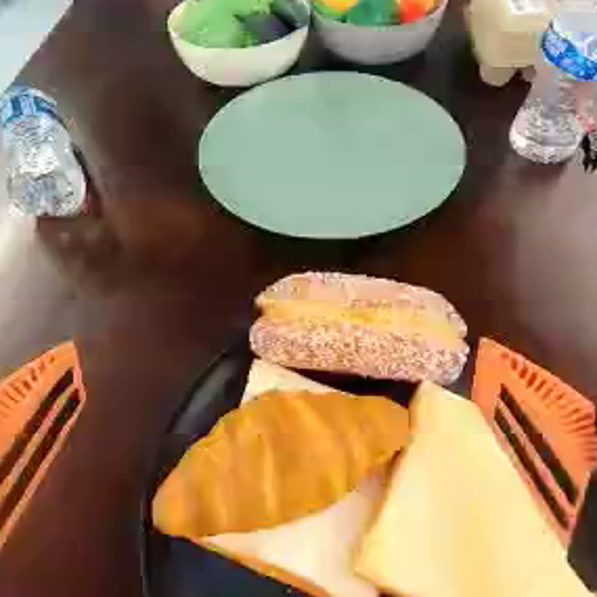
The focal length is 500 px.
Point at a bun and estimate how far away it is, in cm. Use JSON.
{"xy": [361, 327], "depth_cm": 29.2}
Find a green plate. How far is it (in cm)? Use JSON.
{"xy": [332, 156], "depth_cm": 48.6}
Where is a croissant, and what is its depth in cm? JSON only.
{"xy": [283, 463], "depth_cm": 24.4}
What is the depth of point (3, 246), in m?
0.433
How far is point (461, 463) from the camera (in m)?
0.261
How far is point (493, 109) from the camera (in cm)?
52.5
